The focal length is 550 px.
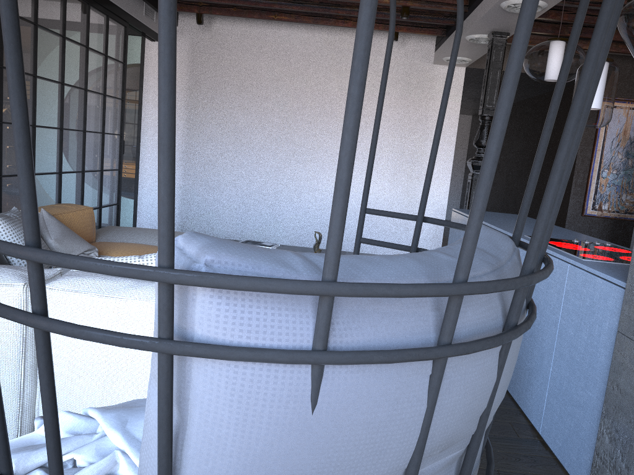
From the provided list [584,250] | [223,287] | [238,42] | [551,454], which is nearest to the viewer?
[223,287]

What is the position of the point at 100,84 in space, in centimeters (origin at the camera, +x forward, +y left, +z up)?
(532, 210, 152)

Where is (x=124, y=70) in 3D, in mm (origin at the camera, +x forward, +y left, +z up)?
(5843, 2046, 1820)

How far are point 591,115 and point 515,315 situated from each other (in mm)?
2564

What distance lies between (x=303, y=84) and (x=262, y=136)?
2.68 ft

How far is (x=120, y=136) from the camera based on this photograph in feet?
19.5

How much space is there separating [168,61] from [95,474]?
55 centimetres

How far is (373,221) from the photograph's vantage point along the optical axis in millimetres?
7014

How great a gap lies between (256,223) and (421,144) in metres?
2.32

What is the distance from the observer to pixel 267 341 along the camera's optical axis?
423 mm

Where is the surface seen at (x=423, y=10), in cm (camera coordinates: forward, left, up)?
(550, -107, 231)

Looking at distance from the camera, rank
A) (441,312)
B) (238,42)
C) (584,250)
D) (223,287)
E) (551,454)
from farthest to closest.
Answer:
(238,42)
(584,250)
(551,454)
(441,312)
(223,287)

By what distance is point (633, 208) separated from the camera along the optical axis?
22.4 ft

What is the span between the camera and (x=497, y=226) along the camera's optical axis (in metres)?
3.54

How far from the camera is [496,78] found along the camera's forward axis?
4850mm

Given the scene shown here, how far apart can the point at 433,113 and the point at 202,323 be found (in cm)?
674

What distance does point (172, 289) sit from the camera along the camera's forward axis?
41 centimetres

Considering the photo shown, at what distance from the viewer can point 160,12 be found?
0.35 meters

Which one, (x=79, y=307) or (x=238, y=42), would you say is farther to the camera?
(x=238, y=42)

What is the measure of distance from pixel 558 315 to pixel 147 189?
5.73 meters

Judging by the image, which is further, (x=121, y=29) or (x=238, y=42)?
(x=238, y=42)

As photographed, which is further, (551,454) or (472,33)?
(472,33)

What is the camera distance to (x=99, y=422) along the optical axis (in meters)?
0.77
